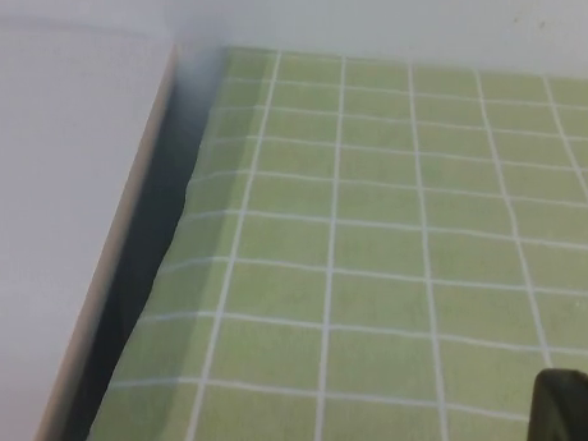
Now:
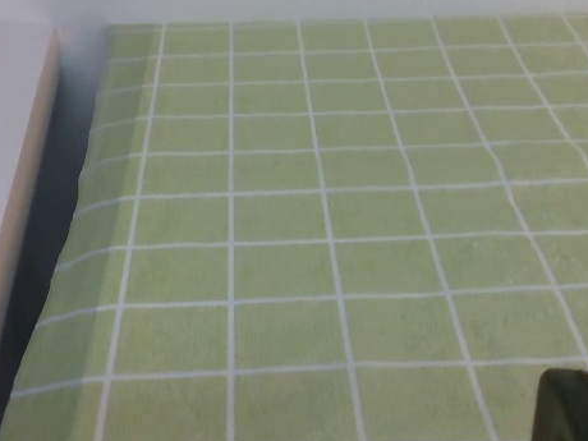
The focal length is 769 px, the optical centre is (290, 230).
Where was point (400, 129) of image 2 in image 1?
[505, 180]
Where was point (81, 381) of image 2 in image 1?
[177, 381]
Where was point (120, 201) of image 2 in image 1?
[226, 214]
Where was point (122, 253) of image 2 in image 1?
[224, 264]
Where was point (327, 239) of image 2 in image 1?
[425, 278]
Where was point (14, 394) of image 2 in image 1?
[112, 383]
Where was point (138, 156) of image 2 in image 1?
[246, 173]
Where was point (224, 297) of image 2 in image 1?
[319, 320]
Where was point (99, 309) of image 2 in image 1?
[198, 315]
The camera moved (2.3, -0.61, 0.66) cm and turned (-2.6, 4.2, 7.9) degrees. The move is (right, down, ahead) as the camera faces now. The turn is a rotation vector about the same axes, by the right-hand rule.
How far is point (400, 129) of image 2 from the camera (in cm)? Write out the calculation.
Same point in image 1: (505, 180)
Lens distortion: small
With the camera's turn undone = (505, 180) rotated by (2.6, -4.2, -7.9) degrees = (435, 121)
Shift in x = 435 - 400 = 35 px
Pixels from centre = 435 - 290 = 145 px
Depth = (focal length · move right - pixels from centre · move ahead) / shift = (769 · 2.3 - 145 · 0.66) / 35 = (1768.7 - 95.7) / 35 = 1673 / 35 = 47.8 cm
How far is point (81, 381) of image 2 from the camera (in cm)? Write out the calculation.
Same point in image 1: (177, 381)
Lens distortion: small
With the camera's turn undone = (177, 381) rotated by (2.6, -4.2, -7.9) degrees = (140, 365)
Shift in x = 140 - 81 = 59 px
Pixels from centre = 140 - 290 = -150 px
Depth = (focal length · move right - pixels from centre · move ahead) / shift = (769 · 2.3 - (-150) · 0.66) / 59 = (1768.7 - (-99)) / 59 = 1867.7 / 59 = 31.7 cm
